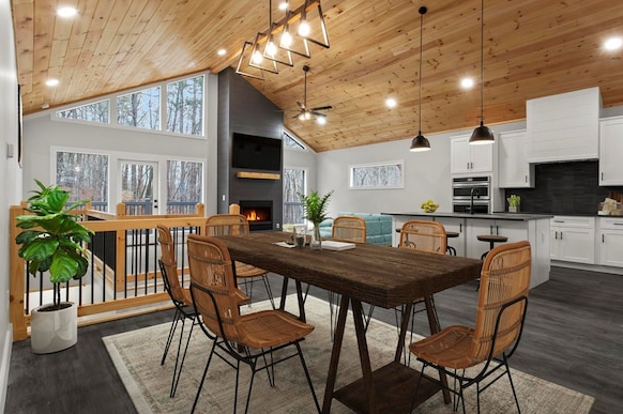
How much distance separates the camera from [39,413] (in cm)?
193

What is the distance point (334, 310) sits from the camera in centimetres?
354

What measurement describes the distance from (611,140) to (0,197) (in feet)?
23.0

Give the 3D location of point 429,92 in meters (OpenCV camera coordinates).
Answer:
(2.13, -2.06, 6.44)

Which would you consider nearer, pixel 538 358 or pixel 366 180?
pixel 538 358

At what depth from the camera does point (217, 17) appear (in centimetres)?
477

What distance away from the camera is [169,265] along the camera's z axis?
7.26 feet

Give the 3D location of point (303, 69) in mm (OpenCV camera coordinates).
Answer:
(-154, -2692, 6985)

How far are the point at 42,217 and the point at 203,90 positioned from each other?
629cm

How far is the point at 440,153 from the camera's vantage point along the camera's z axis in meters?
7.59

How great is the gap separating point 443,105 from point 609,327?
4.56 meters

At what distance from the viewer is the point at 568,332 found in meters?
3.06

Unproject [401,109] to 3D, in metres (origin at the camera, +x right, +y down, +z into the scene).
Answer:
(1.83, -1.97, 7.24)

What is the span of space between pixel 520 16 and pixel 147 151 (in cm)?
672

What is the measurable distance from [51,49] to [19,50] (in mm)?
285

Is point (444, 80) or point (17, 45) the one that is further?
point (444, 80)

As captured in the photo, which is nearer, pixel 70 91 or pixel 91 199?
pixel 70 91

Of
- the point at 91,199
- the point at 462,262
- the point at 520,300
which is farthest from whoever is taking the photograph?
the point at 91,199

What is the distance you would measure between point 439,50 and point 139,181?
19.8 ft

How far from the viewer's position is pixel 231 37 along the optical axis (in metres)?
5.92

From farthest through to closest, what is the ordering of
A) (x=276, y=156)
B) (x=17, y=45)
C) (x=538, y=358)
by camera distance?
(x=276, y=156) → (x=17, y=45) → (x=538, y=358)

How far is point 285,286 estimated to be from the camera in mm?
2845

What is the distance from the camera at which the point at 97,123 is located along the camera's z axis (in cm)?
674
